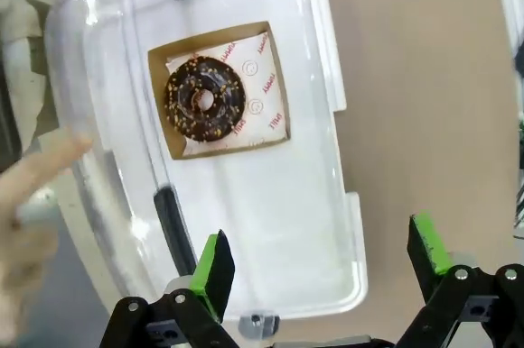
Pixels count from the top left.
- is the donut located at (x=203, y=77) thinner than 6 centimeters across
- no
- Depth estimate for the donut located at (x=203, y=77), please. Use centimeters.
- The donut located at (x=203, y=77) sits about 34.4 centimeters away.
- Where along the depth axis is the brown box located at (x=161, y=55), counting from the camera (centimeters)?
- Roughly 34.6 centimeters.
